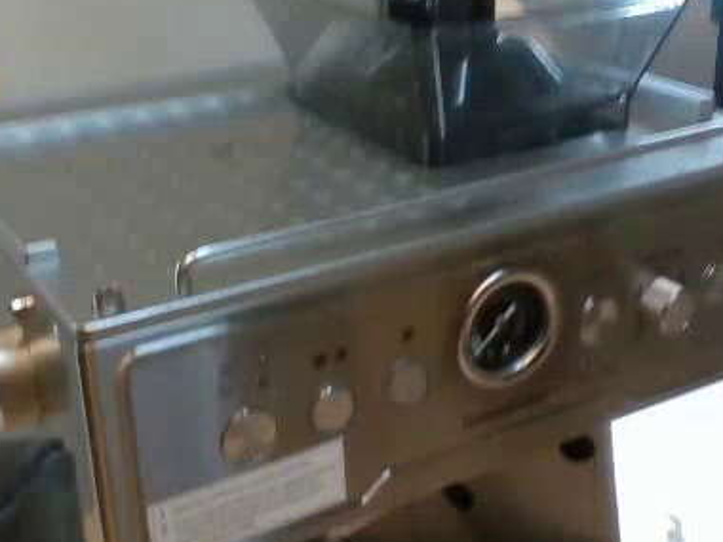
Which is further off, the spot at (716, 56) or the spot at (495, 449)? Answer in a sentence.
Between the spot at (495, 449) and the spot at (716, 56), the one that lies farther from the camera is the spot at (716, 56).

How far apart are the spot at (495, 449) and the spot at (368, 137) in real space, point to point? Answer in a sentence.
As the crow flies, the spot at (495, 449) to the spot at (368, 137) is 144 mm.

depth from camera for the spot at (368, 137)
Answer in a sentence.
The camera is separated from the spot at (368, 137) by 487 mm.

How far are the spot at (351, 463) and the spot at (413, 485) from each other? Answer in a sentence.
Measured point to point, the spot at (351, 463) and the spot at (413, 485) are 31 mm apart.

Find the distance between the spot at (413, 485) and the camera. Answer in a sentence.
The distance from the camera to the spot at (413, 485) is 412 mm.

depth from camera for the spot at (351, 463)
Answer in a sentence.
From the viewpoint of this photo, the spot at (351, 463) is 393 mm away.

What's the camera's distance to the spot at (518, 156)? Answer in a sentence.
The spot at (518, 156) appears at a camera distance of 459 mm.

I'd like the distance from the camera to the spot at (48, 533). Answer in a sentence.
Seen from the camera, the spot at (48, 533) lies at a depth of 109 mm.

